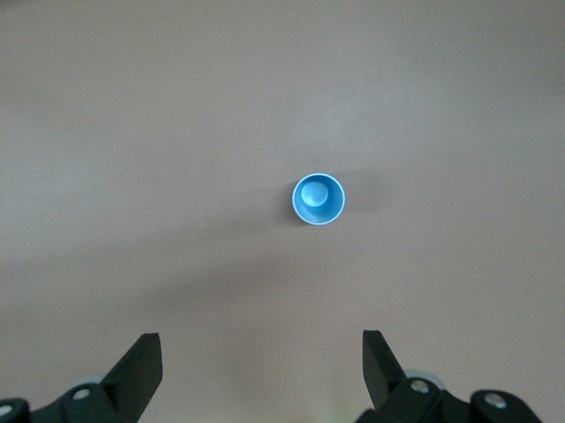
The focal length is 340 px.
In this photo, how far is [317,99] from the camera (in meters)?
0.599

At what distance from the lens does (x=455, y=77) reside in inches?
23.03

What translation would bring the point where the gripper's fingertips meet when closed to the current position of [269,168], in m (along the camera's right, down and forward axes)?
(-0.016, -0.140, 0.456)

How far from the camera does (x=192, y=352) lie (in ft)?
2.208

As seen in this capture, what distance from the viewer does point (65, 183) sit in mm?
635

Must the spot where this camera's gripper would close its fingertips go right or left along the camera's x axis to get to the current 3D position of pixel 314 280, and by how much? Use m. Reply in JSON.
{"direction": "right", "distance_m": 0.067}

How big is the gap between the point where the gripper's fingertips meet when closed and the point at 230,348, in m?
0.555

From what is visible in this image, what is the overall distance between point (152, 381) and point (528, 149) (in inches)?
27.17

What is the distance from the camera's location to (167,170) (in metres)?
0.626

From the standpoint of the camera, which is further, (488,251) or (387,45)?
(488,251)

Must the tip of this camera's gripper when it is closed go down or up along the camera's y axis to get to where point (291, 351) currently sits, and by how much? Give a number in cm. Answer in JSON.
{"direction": "down", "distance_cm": 21.1}

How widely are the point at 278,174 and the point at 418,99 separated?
278 mm

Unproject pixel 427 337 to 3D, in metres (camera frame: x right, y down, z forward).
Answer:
(0.275, 0.239, 0.652)

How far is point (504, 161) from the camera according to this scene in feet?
1.974

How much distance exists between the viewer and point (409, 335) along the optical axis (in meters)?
0.653

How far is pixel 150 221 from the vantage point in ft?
2.099

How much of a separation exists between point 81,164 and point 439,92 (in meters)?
0.658

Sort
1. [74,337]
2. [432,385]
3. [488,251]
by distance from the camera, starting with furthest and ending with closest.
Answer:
[74,337]
[488,251]
[432,385]

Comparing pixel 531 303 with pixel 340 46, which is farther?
pixel 531 303

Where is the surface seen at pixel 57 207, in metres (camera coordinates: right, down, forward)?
(-0.430, -0.010, 0.642)

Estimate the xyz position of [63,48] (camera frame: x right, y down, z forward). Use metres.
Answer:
(-0.394, -0.292, 0.601)

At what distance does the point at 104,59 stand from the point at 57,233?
13.22 inches

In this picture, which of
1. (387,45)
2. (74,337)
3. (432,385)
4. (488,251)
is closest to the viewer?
(432,385)

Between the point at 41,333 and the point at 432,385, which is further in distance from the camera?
the point at 41,333

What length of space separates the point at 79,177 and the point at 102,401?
2.093ft

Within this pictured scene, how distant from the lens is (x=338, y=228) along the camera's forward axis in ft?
2.068

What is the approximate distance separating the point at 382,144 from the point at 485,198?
211mm
